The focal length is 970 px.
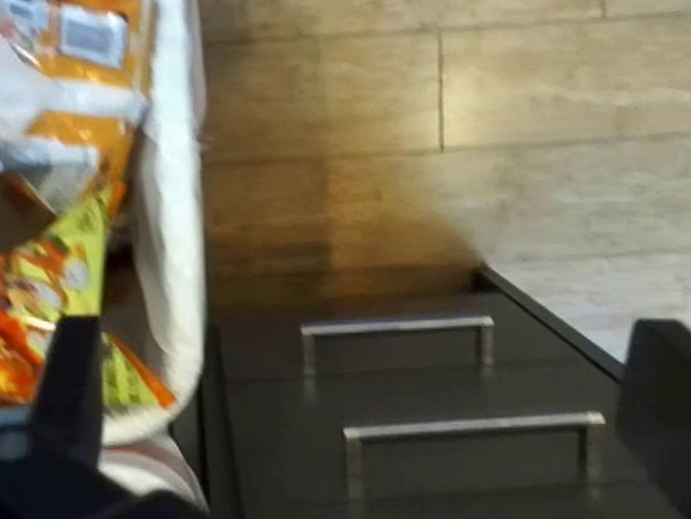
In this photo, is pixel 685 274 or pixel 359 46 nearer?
pixel 359 46

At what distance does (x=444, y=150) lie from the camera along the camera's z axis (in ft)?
3.934

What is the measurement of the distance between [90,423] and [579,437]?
61.1 centimetres

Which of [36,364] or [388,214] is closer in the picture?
[36,364]

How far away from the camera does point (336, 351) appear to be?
0.890 metres

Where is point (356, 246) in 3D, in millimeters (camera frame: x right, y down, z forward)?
(11, -15, 1202)

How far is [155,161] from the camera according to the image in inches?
16.77

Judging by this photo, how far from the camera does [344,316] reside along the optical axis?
38.02 inches

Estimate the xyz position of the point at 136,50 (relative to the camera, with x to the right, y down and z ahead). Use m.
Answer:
(-0.089, -0.090, 0.404)

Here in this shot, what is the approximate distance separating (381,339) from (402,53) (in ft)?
1.300

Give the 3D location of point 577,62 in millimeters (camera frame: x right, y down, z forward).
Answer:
(269, -235, 1212)

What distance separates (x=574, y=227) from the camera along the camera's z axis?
1264 mm

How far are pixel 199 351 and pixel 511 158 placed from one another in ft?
2.744

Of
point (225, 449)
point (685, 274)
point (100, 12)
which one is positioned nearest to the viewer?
point (100, 12)

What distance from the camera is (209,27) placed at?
109.4cm

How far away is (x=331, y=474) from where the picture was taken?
2.127 ft

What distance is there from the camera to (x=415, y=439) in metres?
0.696

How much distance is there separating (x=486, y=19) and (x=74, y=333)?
3.575ft

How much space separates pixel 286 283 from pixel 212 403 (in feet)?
1.401

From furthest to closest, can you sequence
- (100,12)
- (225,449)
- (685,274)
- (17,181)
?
(685,274), (225,449), (17,181), (100,12)

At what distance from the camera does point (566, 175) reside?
4.083 feet

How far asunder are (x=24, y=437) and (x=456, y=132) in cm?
111.1

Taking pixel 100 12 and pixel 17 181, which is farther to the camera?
pixel 17 181
